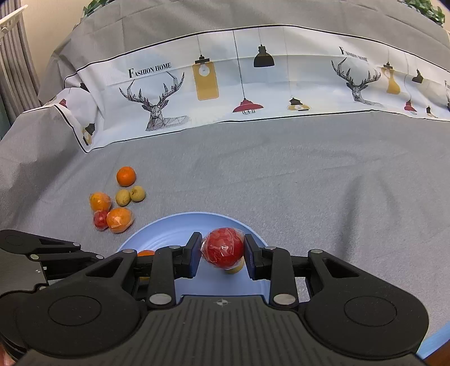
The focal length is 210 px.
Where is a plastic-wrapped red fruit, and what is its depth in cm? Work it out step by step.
Pixel: (223, 247)
Endpoints: (222, 227), (222, 269)
Size in pixels = 269 - 227 = 42 px
Real size ≈ 2.8 cm
Distance = focal length × real size / size in pixels = 210 × 2.8 / 42 = 14.0 cm
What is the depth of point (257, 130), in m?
0.441
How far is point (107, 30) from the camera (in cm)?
43.0
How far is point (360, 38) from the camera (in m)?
0.414
